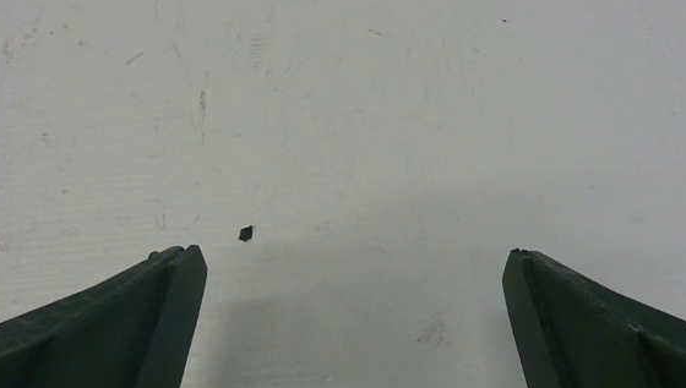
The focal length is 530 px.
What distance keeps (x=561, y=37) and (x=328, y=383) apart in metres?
0.198

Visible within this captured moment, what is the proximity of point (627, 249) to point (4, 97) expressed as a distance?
0.856ft

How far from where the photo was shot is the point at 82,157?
212 millimetres

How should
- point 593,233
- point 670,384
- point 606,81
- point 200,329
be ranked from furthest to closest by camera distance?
point 606,81, point 593,233, point 200,329, point 670,384

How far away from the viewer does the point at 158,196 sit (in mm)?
206

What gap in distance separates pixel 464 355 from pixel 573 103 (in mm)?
129

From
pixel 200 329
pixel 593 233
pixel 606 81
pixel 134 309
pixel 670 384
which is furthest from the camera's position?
pixel 606 81

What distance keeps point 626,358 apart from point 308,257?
129mm

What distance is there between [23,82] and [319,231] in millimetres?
141

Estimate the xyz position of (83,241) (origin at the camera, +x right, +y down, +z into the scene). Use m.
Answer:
(-0.094, 0.017, 0.196)

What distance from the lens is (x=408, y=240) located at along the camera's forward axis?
203 millimetres

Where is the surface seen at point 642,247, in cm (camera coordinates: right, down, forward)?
(12.0, 2.2, 20.7)

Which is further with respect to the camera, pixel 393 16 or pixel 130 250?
pixel 393 16

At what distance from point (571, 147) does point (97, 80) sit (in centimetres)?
20.6

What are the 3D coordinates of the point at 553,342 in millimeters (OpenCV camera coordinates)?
(46, 33, 115)

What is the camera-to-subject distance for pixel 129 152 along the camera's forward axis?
0.214 meters

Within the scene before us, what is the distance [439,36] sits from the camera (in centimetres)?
25.3

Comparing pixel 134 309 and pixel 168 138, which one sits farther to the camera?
pixel 168 138

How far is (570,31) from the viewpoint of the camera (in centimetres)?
26.0

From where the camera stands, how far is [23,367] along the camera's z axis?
7.3cm

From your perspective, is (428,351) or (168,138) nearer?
(428,351)

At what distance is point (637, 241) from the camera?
20.8 cm

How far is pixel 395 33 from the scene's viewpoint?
0.826 feet
